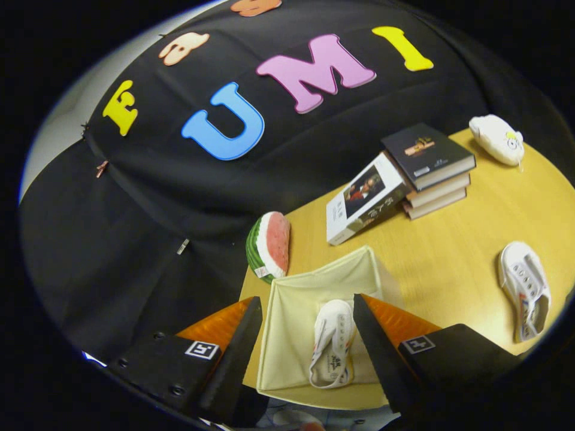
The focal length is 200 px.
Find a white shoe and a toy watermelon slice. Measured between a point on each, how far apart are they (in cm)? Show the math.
White shoe: pixel (335, 324), depth ≈ 32.8 cm
Toy watermelon slice: pixel (271, 229), depth ≈ 60.6 cm
Gap across the image ≈ 26.0 cm
Depth gap = 60.6 - 32.8 = 27.8 cm
Straight-line distance = sqrt(gap across the image^2 + depth gap^2) = sqrt(26.0^2 + 27.8^2) = 38.1 cm
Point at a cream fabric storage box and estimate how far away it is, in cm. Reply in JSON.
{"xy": [356, 274], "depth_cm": 28.6}
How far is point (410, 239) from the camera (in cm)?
40.8
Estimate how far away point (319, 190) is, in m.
0.81
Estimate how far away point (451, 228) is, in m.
0.35
